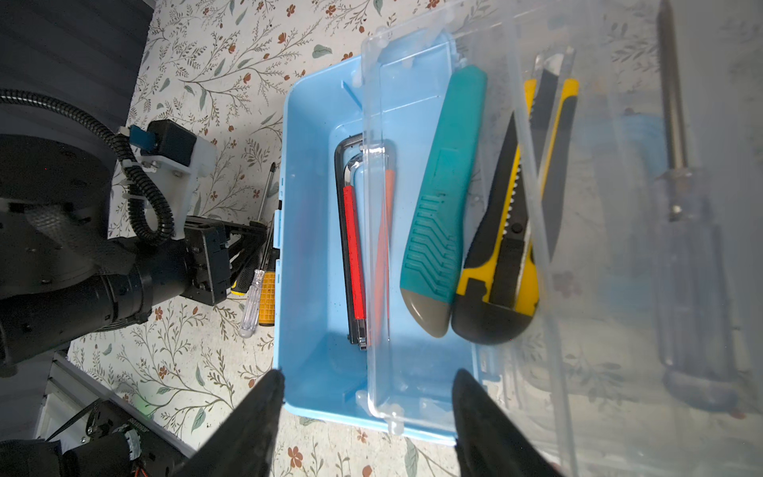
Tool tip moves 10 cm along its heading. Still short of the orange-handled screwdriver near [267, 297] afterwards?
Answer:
Yes
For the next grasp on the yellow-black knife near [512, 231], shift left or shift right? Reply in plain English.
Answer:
The yellow-black knife near [512, 231] lies to the gripper's right.
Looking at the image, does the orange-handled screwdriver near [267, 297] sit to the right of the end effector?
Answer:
No
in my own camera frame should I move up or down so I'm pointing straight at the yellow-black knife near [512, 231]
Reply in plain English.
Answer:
As shown by the wrist cam, the gripper reaches the yellow-black knife near [512, 231] in aim by moving up.
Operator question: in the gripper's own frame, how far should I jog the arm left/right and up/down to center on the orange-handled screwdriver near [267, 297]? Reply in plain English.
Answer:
The in-plane displacement from the gripper axis to the orange-handled screwdriver near [267, 297] amounts to 10.5 cm to the left and 10.2 cm down.
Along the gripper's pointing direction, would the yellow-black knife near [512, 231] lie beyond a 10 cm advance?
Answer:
No
